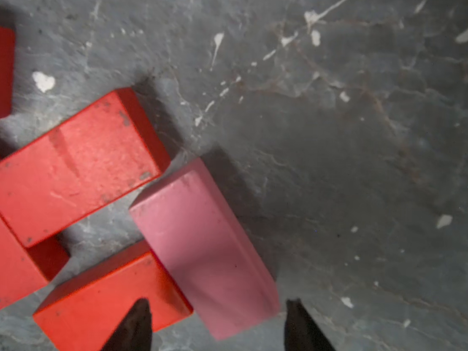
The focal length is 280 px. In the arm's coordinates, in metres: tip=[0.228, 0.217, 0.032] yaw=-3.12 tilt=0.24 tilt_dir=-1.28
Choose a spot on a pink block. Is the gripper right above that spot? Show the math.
Pink block: at (203, 244)
Going straight down, the gripper lands at: (224, 295)
Gap right in the picture ≈ -0.008 m
Gap up in the picture ≈ 0.019 m
Picture right, in the arm's axes = (cos(yaw), sin(yaw)) = (cos(-3.12), sin(-3.12)) = (-1.000, -0.022)
Picture up, in the arm's axes = (-sin(yaw), cos(yaw)) = (0.022, -1.000)
Move = gap right × picture right + gap up × picture up = -0.008 × (-1.000, -0.022) + 0.019 × (0.022, -1.000) = (0.008, -0.019) m
Target = tip + move = (0.228, 0.217) + (0.008, -0.019) = (0.236, 0.198) m
Length of the move = √(0.008² + (-0.019)²) = 0.021 m
Lined up (within 0.02 m)? 0.021 ≥ 0.02, so no
